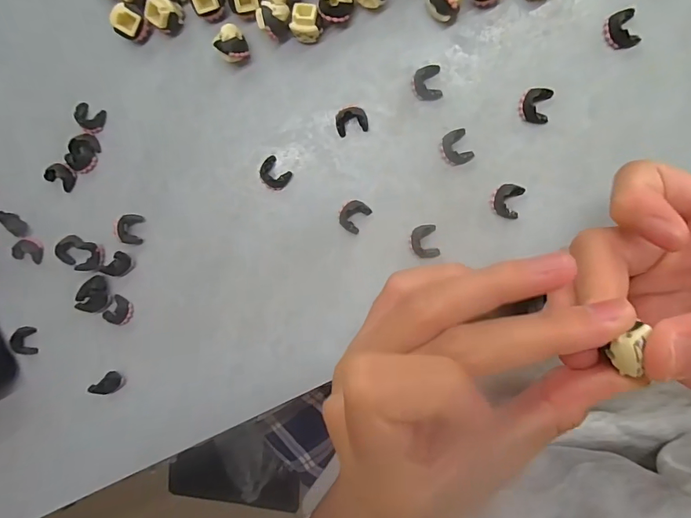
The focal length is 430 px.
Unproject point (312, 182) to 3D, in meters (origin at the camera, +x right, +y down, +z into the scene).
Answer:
(-0.016, -0.039, 0.219)

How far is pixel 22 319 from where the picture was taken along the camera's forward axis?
10.25 inches

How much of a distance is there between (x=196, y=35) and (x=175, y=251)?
0.376 feet

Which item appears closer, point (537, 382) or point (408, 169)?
point (537, 382)

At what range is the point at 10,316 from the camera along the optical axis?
0.262 m

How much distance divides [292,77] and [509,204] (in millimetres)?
125

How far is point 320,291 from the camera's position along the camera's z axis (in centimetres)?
22.7

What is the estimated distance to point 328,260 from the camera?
225 millimetres

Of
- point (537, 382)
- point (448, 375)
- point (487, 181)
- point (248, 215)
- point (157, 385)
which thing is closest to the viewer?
point (448, 375)

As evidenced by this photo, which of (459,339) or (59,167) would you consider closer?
(459,339)

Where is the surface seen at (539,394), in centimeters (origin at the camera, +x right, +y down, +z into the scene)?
(6.4, 4.4, 14.3)

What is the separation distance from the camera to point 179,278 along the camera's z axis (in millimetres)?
242

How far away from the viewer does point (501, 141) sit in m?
0.200

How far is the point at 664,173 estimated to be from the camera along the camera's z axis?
5.87 inches

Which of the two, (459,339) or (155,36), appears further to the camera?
(155,36)

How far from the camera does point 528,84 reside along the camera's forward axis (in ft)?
0.638

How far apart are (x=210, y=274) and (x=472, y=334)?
0.508 ft

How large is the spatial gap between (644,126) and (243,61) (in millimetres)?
195

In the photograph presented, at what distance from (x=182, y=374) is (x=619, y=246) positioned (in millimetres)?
222

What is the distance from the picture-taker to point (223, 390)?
0.802 ft

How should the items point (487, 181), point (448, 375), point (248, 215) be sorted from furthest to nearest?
point (248, 215)
point (487, 181)
point (448, 375)

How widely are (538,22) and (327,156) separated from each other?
0.117 m

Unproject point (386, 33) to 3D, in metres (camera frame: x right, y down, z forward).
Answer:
(0.021, -0.111, 0.203)
